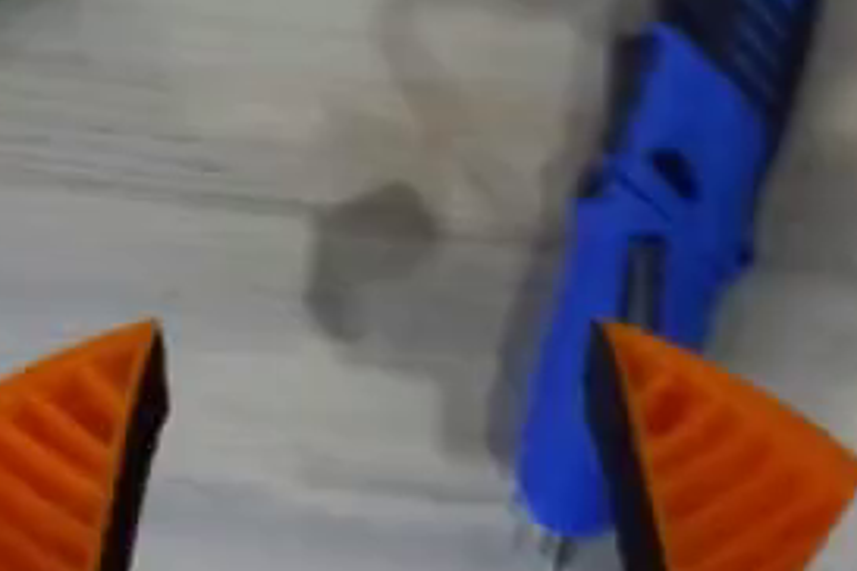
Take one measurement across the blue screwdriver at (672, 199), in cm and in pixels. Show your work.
Physical size ≈ 4.9 cm
Edge pixels: (584, 175), (754, 223)
Apparent size = √((754 − 584)² + (223 − 175)²) = 177 px
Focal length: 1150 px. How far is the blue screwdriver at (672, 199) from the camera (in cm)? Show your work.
Distance = focal length × physical size / apparent size = 1150 × 4.9 / 177 = 31.8 cm
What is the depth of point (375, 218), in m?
0.370
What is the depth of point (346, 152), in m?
0.367
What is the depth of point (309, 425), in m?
0.386
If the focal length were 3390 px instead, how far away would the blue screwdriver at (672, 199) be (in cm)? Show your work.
Distance = focal length × physical size / apparent size = 3390 × 4.9 / 177 = 93.8 cm
